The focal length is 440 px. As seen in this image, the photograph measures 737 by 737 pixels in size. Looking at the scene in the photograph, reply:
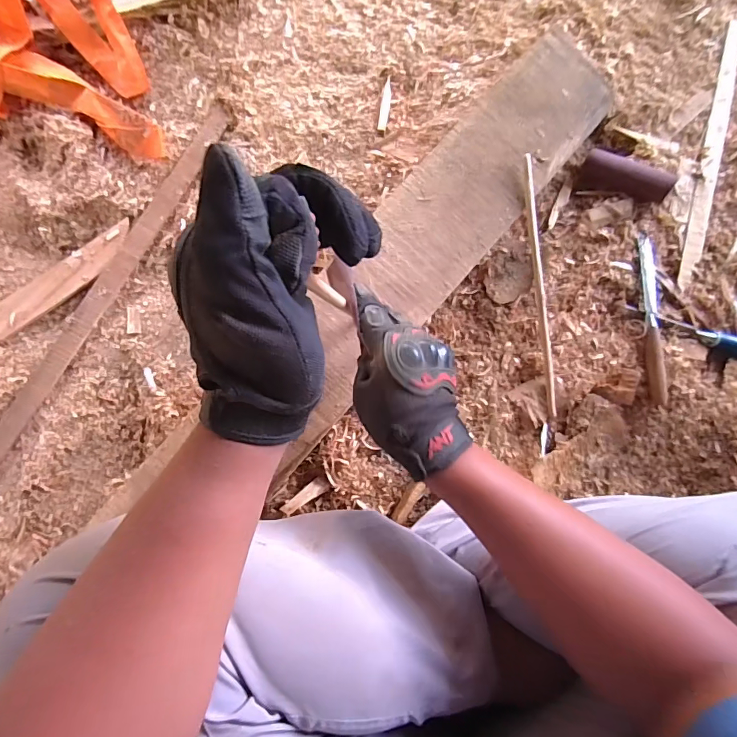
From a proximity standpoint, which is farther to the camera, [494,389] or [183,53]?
[183,53]

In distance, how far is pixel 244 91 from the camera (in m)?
0.597

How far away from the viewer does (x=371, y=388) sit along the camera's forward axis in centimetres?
35.6

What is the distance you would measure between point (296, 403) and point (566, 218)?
0.479 meters

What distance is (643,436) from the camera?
1.762 feet

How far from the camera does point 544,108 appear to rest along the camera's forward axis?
528 millimetres

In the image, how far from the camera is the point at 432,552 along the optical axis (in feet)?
1.350

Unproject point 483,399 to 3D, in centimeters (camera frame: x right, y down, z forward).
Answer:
(13.9, 4.0, 52.2)

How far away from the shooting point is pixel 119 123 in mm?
580

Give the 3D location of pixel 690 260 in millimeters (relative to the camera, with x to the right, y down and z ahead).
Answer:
(402, -132, 547)

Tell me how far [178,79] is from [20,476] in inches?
20.36

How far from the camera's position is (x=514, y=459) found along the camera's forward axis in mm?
525

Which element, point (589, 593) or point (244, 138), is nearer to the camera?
point (589, 593)

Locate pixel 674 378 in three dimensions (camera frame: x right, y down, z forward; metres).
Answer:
(0.375, 0.014, 0.526)

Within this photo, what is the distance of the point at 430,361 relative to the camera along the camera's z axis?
35.7cm

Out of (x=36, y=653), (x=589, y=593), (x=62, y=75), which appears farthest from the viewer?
(x=62, y=75)

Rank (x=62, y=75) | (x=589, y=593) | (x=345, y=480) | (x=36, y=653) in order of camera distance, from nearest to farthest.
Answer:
(x=36, y=653) → (x=589, y=593) → (x=345, y=480) → (x=62, y=75)

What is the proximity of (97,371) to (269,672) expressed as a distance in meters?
0.408

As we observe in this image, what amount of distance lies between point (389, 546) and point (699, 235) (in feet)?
1.761

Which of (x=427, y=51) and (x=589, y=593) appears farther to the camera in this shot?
(x=427, y=51)

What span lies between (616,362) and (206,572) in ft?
1.660

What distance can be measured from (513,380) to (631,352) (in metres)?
0.150

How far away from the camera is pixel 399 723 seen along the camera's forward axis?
326mm
